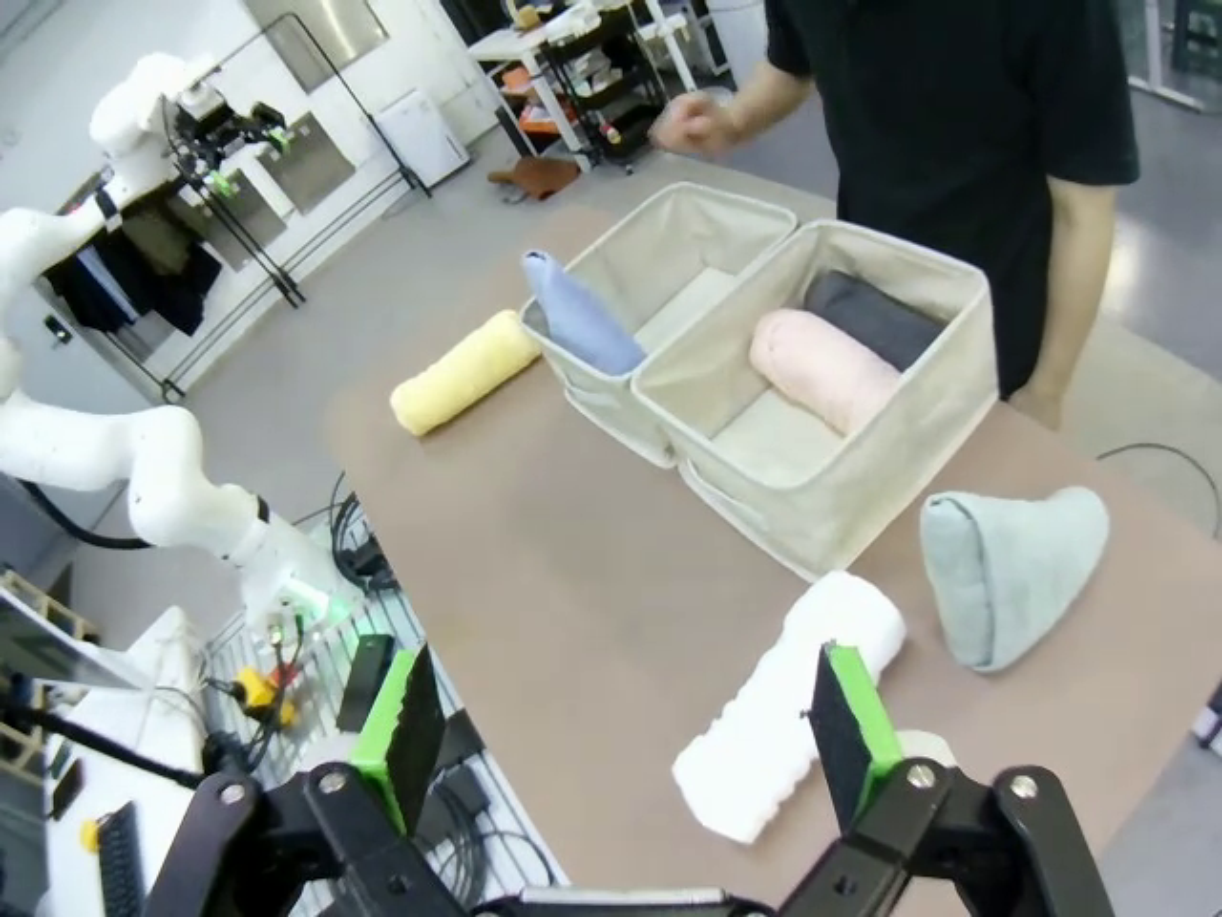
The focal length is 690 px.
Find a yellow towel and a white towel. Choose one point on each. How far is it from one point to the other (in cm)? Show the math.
Yellow towel: at (499, 348), depth ≈ 91.5 cm
White towel: at (739, 768), depth ≈ 45.5 cm
Difference in the image plane ≈ 44.8 cm
Depth difference = 91.5 − 45.5 = 46.0 cm
Distance = √(difference in the image plane² + depth difference²) = √(44.8² + 46.0²) = 64.2 cm
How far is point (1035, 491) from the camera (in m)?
0.544
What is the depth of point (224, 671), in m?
1.056
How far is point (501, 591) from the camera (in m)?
0.742
